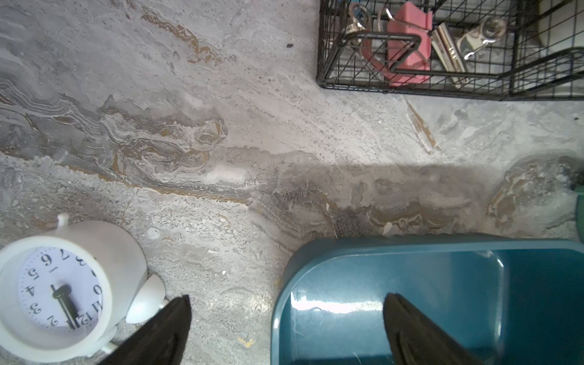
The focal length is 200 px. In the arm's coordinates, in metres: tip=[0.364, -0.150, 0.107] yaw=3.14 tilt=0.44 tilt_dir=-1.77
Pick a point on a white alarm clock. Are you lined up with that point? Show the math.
White alarm clock: at (74, 283)
Going straight down, the gripper lands at: (279, 239)
Offset right in the picture ≈ -0.154 m
Offset up in the picture ≈ -0.020 m
Picture right, in the arm's axes = (cos(yaw), sin(yaw)) = (cos(3.14), sin(3.14)) = (-1.000, 0.002)
Picture up, in the arm's axes = (-sin(yaw), cos(yaw)) = (-0.002, -1.000)
Move = offset right · picture right + offset up · picture up = -0.154 · (-1.000, 0.002) + (-0.020) · (-0.002, -1.000) = (0.154, 0.020) m
Target = tip + move = (0.364, -0.150) + (0.154, 0.020) = (0.518, -0.130) m
Length of the move = √(0.154² + 0.020²) = 0.155 m
Lined up (within 0.02 m)? 0.155 ≥ 0.02, so no
